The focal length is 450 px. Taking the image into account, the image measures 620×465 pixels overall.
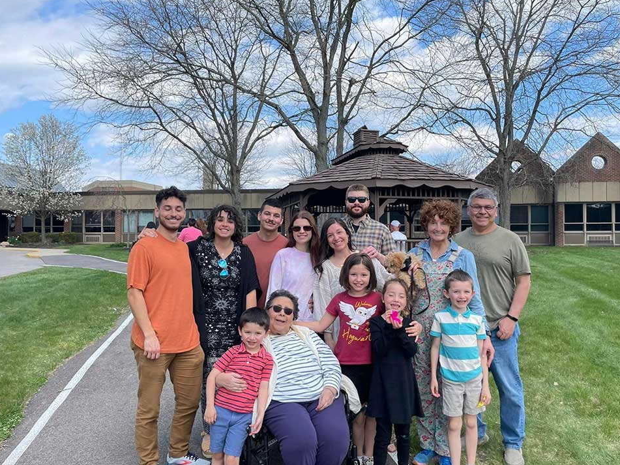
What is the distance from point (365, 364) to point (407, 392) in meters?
0.37

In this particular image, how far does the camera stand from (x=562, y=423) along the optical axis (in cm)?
435

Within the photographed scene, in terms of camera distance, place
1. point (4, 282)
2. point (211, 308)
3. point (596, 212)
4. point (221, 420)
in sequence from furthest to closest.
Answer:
1. point (596, 212)
2. point (4, 282)
3. point (211, 308)
4. point (221, 420)

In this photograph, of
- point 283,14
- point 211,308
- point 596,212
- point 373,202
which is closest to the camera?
point 211,308

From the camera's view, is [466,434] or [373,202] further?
[373,202]

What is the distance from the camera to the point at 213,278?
3.54 m

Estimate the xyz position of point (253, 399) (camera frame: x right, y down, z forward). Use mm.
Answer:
(-382, 1137, 3076)

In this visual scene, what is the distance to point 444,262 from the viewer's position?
3487 mm

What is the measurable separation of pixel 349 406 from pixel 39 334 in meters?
6.65

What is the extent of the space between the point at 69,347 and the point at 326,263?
5.40m

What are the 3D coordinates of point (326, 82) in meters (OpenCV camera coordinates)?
(0.65, -5.73, 17.20)

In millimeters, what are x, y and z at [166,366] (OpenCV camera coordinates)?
(-1072, 1005, 3379)

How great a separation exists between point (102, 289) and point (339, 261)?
10.2m

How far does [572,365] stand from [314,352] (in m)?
4.55

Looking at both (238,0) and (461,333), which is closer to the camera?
(461,333)

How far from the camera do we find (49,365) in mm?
6180

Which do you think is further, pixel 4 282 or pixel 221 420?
pixel 4 282

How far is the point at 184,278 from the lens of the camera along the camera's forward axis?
341cm

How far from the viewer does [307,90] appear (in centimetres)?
1740

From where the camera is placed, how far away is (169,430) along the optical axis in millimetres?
4262

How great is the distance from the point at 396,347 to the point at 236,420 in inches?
47.7

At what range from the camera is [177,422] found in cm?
353

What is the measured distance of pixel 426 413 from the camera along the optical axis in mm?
3586
